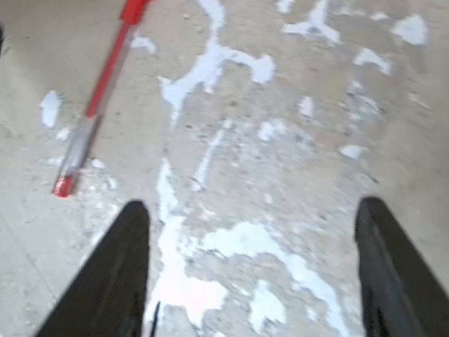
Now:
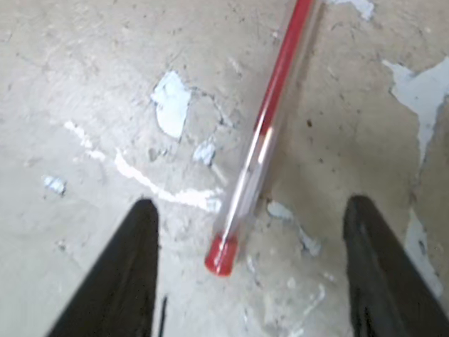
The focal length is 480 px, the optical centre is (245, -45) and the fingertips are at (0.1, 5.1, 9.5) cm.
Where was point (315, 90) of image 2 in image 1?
[121, 95]
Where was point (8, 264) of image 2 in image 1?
out of view
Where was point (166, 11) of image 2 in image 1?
[54, 57]
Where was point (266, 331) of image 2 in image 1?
[84, 235]
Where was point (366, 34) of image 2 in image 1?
[150, 62]
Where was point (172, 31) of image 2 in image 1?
[55, 68]
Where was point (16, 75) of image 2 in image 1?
out of view
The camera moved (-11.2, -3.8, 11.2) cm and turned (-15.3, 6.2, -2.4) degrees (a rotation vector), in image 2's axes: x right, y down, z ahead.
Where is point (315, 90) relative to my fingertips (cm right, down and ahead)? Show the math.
In image 1: (121, 95)
Lens distortion: small
With the camera's turn undone = (121, 95) rotated by (15.3, -6.2, 2.4) degrees = (67, -41)
Disparity in x = 67 - 315 = -248 px
Pixels from centre = 67 - 245 = -178 px
Depth = (focal length * move right - pixels from centre * move ahead) / disparity = (480 * (-11.2) - (-178) * 11.2) / (-248) = (-5376 - (-1993.6)) / (-248) = -3382.4 / (-248) = 13.6 cm
Right of the camera: about 2.0 cm
Down from the camera: about 3.6 cm
From the fingertips = (right, down, depth) - fingertips = (2.0, 3.6, 13.6) - (0.1, 5.1, 9.5) = (1.9, -1.5, 4.1) cm
Between the fingers? no
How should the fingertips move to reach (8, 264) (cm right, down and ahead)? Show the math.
In image 1: out of view, so can't triangulate
Depth: about 14.3 cm
Right of the camera: about -7.1 cm
Down from the camera: about 8.6 cm
From the fingertips = (right, down, depth) - fingertips = (-7.1, 8.6, 14.3) - (0.1, 5.1, 9.5) = (-7.2, 3.5, 4.8) cm
Between the fingers? no
